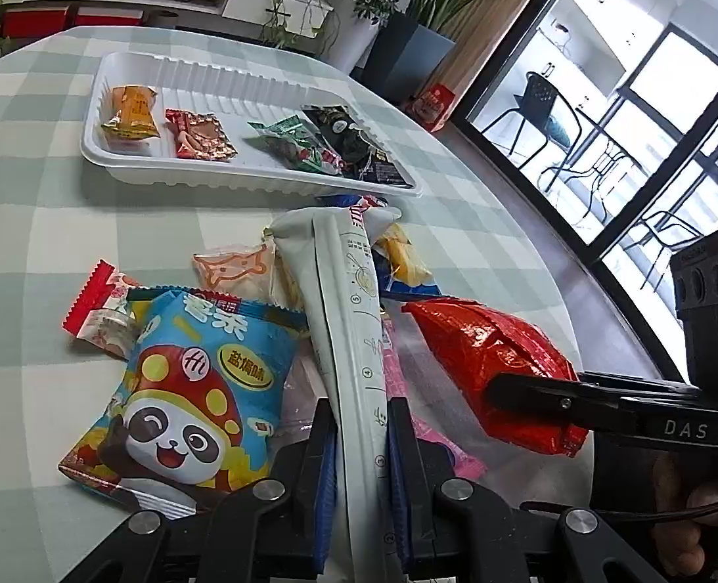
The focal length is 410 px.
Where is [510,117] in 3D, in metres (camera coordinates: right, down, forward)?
(1.142, -1.326, 2.733)

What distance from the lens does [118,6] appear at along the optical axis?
129.5cm

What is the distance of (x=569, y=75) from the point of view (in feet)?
8.940

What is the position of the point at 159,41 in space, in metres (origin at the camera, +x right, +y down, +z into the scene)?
(-0.257, -0.326, 0.406)

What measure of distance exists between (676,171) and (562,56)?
1.547m

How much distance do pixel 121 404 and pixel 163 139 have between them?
0.777 feet

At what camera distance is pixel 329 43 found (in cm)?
192.3

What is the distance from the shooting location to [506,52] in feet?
7.772

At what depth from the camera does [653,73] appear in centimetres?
269.7

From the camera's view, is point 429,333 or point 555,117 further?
point 555,117

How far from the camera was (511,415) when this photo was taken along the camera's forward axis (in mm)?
170

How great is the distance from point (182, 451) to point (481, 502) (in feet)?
0.323

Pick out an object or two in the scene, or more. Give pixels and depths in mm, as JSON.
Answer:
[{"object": "blue panda packet", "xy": [189, 406], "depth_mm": 129}, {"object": "orange pack", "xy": [130, 114], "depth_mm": 235}, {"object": "red packet", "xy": [499, 354], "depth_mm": 186}, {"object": "red-brown pack", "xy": [199, 134], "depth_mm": 284}, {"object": "long white snack packet", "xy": [347, 314], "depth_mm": 127}, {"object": "white ribbed tray", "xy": [242, 183], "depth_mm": 270}]

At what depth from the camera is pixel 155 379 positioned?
0.127m

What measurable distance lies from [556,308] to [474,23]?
257.4 centimetres

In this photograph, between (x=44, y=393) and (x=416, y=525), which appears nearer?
(x=416, y=525)

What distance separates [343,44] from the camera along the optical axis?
1927 millimetres

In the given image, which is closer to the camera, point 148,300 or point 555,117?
point 148,300
